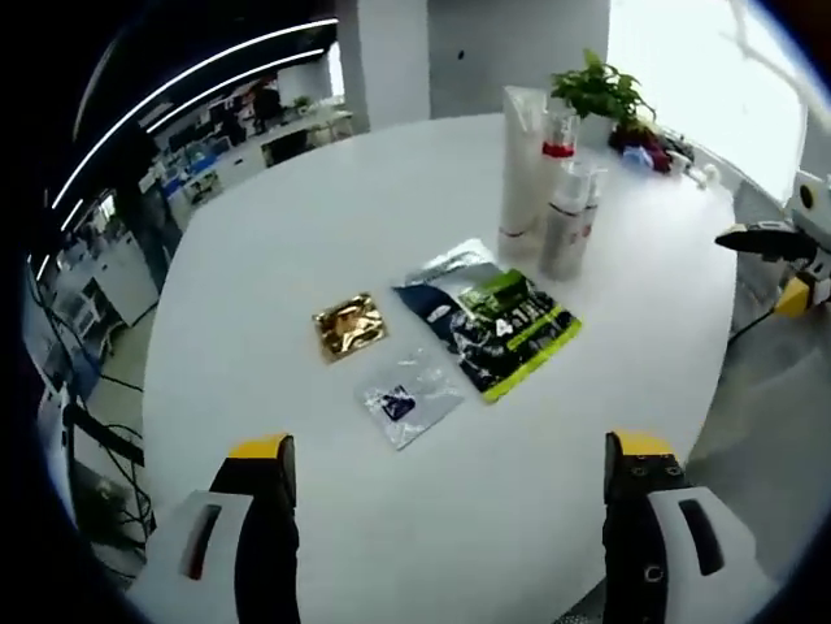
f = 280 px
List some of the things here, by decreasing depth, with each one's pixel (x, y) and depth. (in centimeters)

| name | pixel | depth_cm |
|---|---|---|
| gold foil packet | [348, 326] | 24.6 |
| white squeeze tube | [560, 251] | 24.5 |
| black green packet | [499, 326] | 23.6 |
| clear plastic packet | [413, 393] | 20.3 |
| white squeeze tube | [523, 108] | 17.2 |

